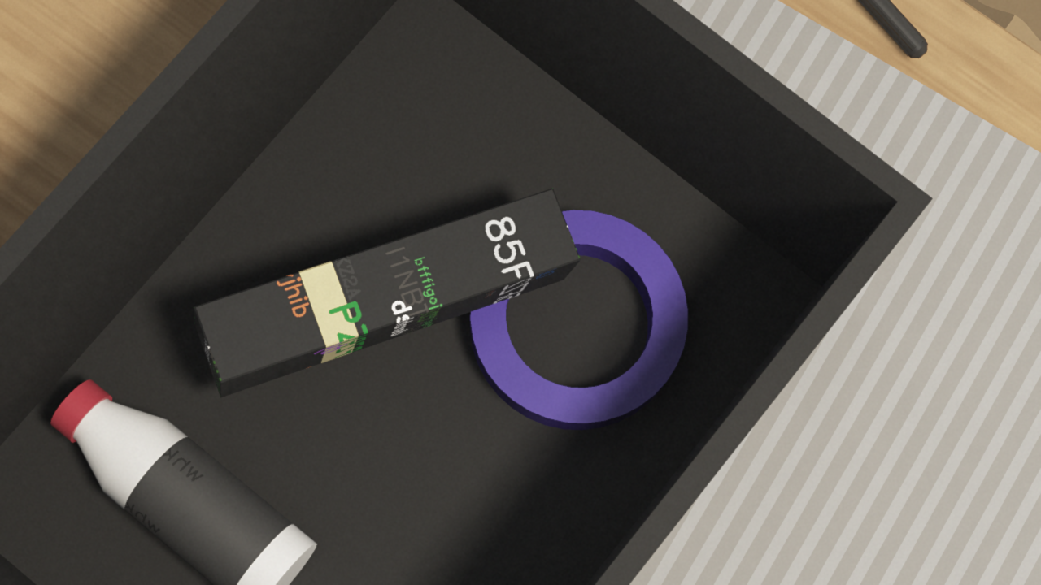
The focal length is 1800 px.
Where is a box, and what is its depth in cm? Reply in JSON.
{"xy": [385, 292], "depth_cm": 86.7}
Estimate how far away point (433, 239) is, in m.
0.876
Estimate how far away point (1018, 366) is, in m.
0.957
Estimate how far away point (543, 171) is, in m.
0.967
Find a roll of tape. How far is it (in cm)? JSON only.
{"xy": [621, 391], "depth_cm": 91.8}
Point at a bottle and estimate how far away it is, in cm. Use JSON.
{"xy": [182, 492], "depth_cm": 87.5}
